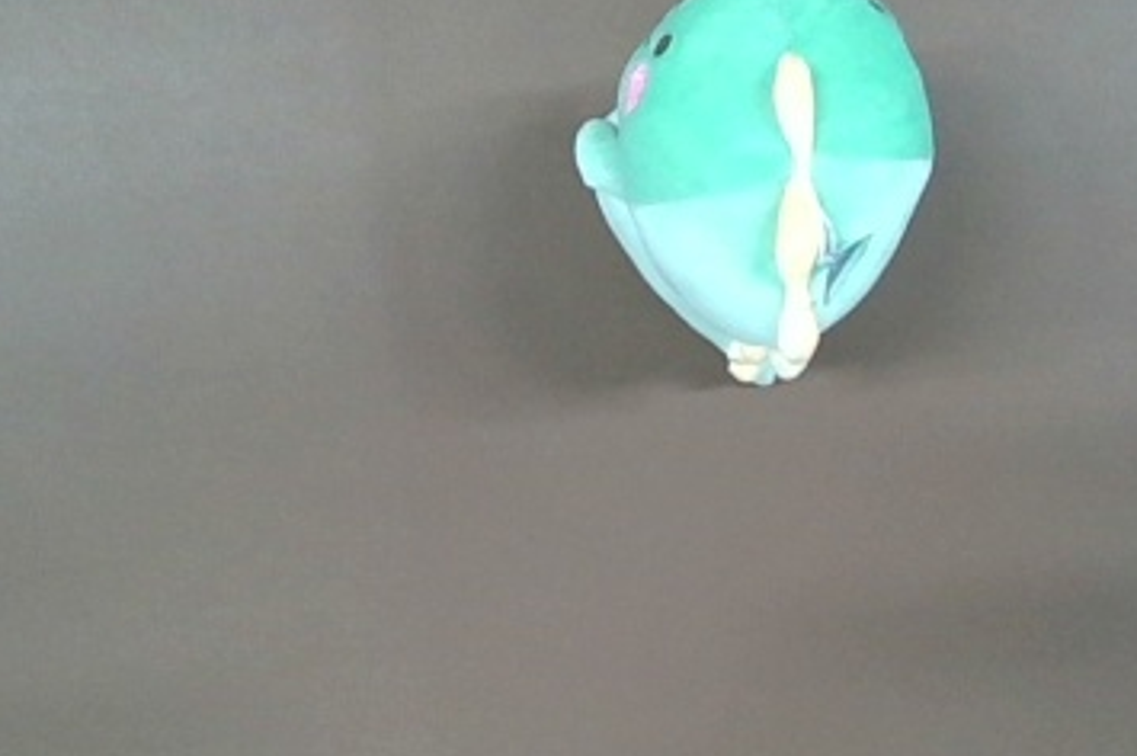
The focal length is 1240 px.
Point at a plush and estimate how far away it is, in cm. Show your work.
Location: (757, 168)
Endpoints: (637, 47), (889, 260)
Span in the image = sqrt((889 - 637)^2 + (260 - 47)^2) = 330 px
Actual span: about 10.7 cm
Distance = focal length * actual span / span in the image = 1240 * 10.7 / 330 = 40.2 cm
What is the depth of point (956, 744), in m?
0.60
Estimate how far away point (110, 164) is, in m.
0.55
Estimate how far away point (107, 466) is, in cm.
57.8
